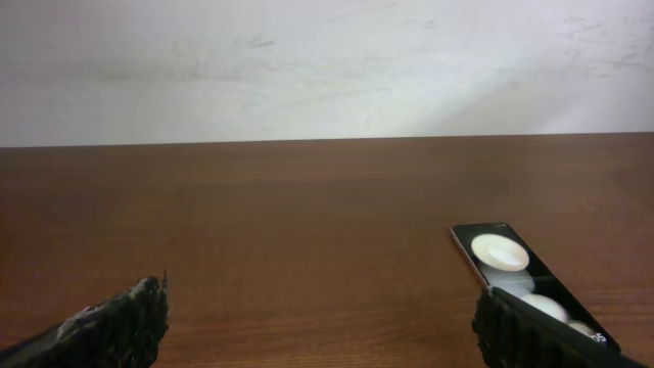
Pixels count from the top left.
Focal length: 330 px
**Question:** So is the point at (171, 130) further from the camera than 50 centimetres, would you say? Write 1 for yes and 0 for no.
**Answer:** 1

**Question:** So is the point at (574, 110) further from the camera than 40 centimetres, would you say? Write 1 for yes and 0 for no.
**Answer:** 1

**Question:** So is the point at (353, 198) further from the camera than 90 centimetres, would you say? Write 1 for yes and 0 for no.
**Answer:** 0

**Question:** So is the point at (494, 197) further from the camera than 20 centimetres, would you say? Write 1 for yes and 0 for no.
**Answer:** 1

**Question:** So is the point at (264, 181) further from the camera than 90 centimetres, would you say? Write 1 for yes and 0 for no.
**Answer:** 0

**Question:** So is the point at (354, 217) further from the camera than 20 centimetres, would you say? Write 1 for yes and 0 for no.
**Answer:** 1

